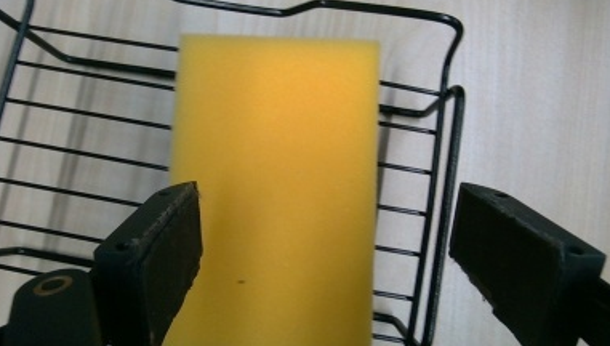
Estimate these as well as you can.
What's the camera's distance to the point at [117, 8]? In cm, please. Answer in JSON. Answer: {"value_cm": 18.8}
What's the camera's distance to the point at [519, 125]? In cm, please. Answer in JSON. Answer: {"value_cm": 18.5}
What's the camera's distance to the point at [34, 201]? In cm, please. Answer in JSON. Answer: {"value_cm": 17.6}
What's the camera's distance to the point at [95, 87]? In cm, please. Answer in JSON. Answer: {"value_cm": 18.3}
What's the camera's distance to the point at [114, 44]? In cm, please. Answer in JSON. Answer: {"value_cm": 18.7}
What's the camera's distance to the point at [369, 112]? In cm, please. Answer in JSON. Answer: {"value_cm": 11.6}
